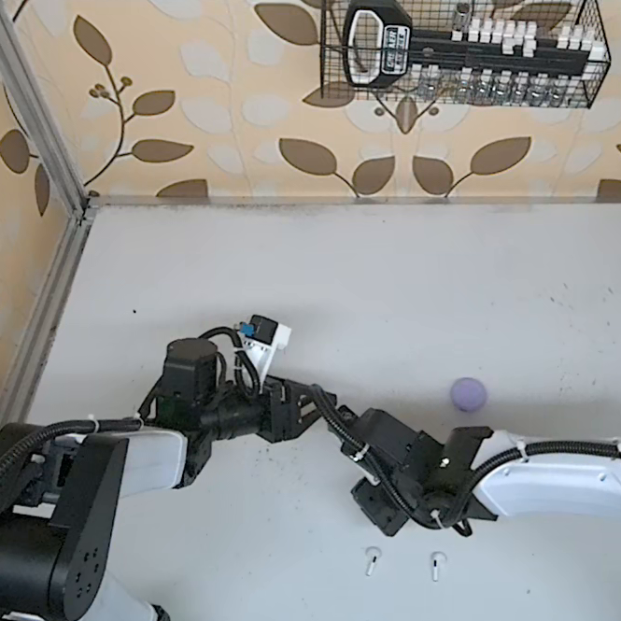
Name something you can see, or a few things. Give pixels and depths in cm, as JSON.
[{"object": "black tool with white pieces", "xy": [383, 44], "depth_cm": 84.7}]
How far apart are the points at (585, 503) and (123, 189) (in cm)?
99.5
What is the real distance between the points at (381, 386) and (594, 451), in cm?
47.3
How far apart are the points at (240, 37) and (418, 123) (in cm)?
31.5
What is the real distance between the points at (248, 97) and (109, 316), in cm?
41.1
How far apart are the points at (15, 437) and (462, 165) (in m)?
0.879
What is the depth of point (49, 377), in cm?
102.0
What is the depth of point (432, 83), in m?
0.883
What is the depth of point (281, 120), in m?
1.128
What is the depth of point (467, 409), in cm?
97.2
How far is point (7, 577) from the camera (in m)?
0.454
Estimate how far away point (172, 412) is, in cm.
75.4
